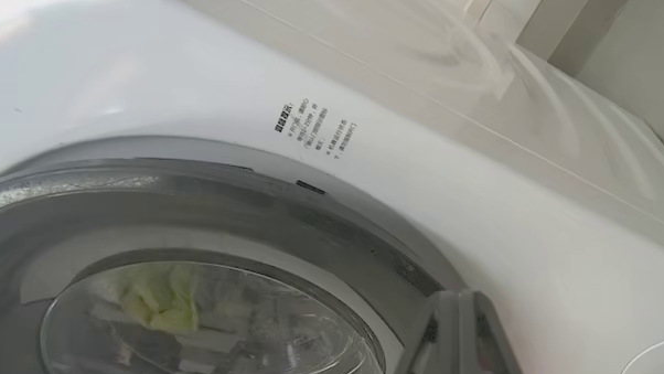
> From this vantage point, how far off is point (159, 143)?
14.2 inches
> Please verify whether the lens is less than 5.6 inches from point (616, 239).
no
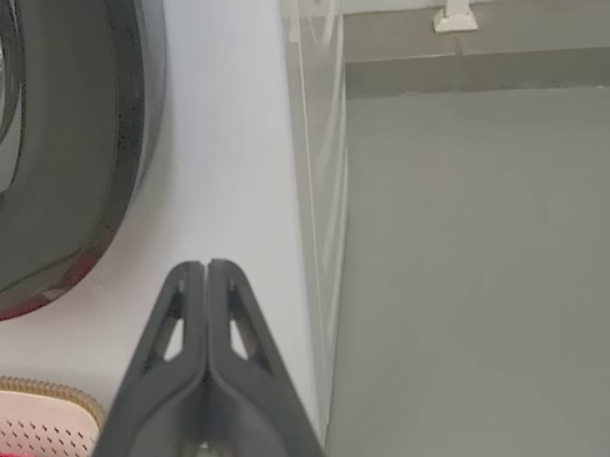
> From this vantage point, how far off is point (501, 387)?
23.9 inches
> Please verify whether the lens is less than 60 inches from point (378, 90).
yes
